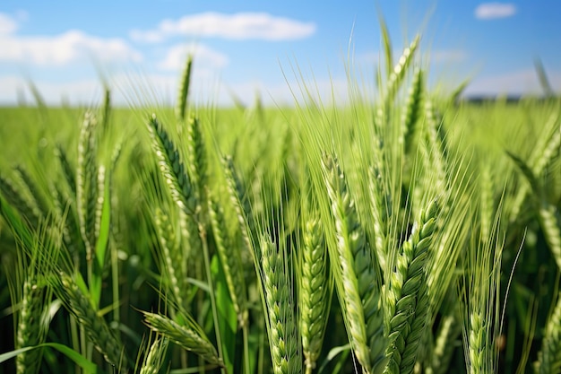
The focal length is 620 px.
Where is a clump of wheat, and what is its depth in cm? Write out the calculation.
Location: (87, 183)
Endpoints: (87, 113), (87, 258)
Span in the image = 258 − 113 = 145 px
Physical span ≈ 9.5 cm
Distance from the camera = focal length × physical span ÷ span in the image = 620 × 9.5 ÷ 145 = 40.6 cm
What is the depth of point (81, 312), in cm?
33.8
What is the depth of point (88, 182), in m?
0.40
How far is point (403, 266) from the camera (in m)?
0.28
